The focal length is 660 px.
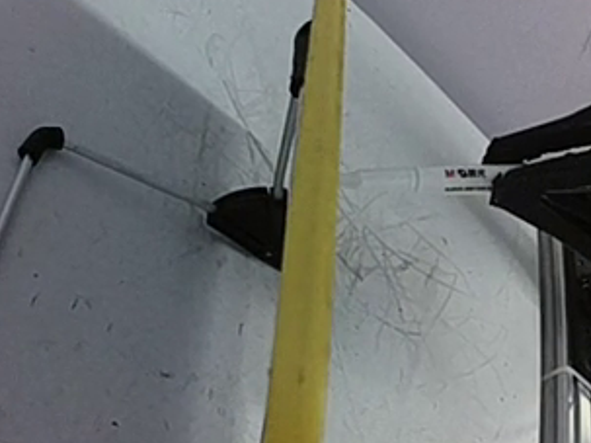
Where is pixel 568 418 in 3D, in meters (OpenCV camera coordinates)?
(0.213, 0.156, 0.476)

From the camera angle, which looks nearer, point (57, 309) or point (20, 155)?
point (57, 309)

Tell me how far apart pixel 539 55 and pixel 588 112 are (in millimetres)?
469

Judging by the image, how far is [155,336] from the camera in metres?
0.289

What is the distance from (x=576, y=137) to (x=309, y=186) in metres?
0.181

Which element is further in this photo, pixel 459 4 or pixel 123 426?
pixel 459 4

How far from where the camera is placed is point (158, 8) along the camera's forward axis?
419 millimetres

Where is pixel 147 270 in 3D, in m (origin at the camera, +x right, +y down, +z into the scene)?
(-0.069, 0.023, 0.305)

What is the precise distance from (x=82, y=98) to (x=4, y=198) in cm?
8.3

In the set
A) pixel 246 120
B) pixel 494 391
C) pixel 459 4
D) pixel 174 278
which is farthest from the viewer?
pixel 459 4

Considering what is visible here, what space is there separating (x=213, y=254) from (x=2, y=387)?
13.8 centimetres

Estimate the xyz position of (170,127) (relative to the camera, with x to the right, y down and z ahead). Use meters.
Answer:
(-0.070, -0.052, 0.367)

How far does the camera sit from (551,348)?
20.95 inches

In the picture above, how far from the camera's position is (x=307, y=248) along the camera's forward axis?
7.6 cm

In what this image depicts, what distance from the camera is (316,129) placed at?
3.53 inches

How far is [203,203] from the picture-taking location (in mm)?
353

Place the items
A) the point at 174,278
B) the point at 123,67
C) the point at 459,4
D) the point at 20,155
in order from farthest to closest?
the point at 459,4
the point at 123,67
the point at 174,278
the point at 20,155

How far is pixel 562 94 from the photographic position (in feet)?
2.211

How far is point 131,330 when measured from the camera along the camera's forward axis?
0.925 feet

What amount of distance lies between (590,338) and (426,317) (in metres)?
0.225

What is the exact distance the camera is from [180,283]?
12.40 inches

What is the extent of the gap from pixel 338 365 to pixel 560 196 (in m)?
0.172
